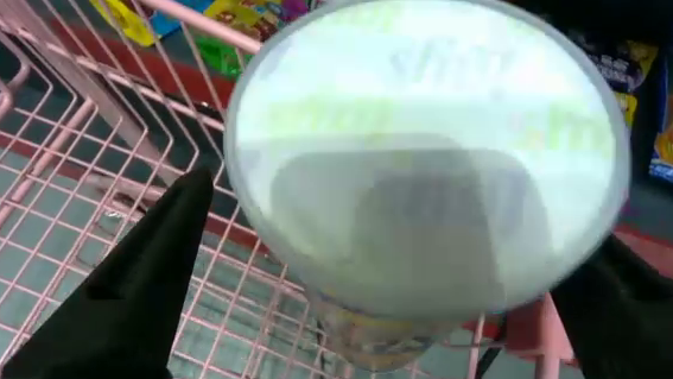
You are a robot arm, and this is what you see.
Operator: Using depth, how far is pixel x=395, y=136 from pixel x=321, y=254? Measure in cm. No need to be exact.
Robot: 2
Operator: Tell me the distance between the camera and pixel x=290, y=149. Measure in cm. No need to be exact.
Robot: 6
Operator: How far do you reckon pixel x=290, y=149 is from pixel x=97, y=309? Measure in cm. No need to be exact.
Robot: 5
Operator: Seen from the camera, which is farther off, pixel x=367, y=288 or pixel x=97, y=309?
Robot: pixel x=97, y=309
